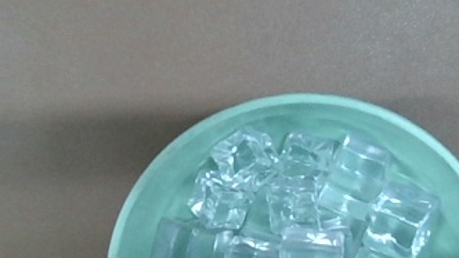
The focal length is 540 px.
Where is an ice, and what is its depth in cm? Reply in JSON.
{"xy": [403, 211], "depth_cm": 20.4}
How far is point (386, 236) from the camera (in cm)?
20.7
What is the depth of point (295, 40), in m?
0.225
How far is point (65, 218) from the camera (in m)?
0.233
